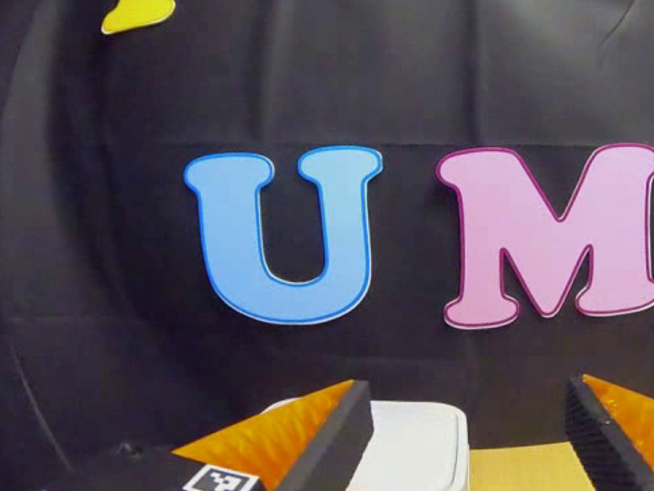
distance from the surface at [200, 72] to the surface at [331, 146] is roughly 0.293 m
The camera's distance to the surface at [537, 418] comes out to 0.657 m.
distance from the surface at [484, 476] to the surface at [274, 483] is roughly 0.716 m
Depth-wise, of the surface at [584, 428] and the surface at [331, 146], the nearer is the surface at [584, 428].
